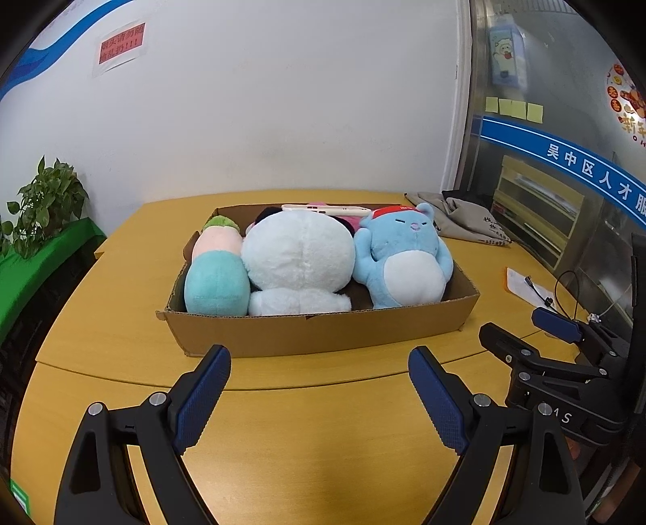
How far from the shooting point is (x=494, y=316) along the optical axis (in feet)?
1.329

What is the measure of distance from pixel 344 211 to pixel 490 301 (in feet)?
1.208

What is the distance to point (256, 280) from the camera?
1.069 ft

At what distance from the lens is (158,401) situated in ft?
0.224

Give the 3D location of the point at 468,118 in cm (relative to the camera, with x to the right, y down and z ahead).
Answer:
(65.5, -71.7, 78.4)

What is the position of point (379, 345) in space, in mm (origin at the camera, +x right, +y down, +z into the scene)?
(86, 97, 348)

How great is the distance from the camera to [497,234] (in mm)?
665

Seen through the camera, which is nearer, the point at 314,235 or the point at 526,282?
the point at 314,235

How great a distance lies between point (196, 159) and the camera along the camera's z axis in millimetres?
768

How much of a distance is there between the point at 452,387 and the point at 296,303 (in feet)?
0.800

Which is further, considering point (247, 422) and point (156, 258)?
point (156, 258)

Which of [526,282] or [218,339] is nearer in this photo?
[218,339]

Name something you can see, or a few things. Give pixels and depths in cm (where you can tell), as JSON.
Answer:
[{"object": "tabletop", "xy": [121, 283], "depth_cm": 41.2}, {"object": "plush toys", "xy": [301, 263], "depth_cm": 29.9}, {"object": "yellow wooden table", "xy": [101, 323]}, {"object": "shallow cardboard box", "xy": [323, 333], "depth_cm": 30.4}]

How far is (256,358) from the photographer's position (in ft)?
1.042

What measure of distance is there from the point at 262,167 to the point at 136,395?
0.833 meters

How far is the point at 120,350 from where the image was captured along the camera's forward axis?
28.8 centimetres

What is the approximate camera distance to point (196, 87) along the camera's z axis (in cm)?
59.4

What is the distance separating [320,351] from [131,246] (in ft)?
1.936
